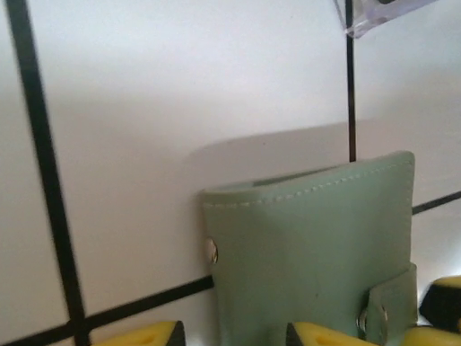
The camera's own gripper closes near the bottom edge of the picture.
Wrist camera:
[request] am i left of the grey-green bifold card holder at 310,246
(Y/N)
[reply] Y
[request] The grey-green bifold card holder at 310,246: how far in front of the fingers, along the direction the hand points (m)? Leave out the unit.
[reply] 0.013
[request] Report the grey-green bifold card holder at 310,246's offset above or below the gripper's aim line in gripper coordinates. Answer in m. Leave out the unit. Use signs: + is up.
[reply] 0.020
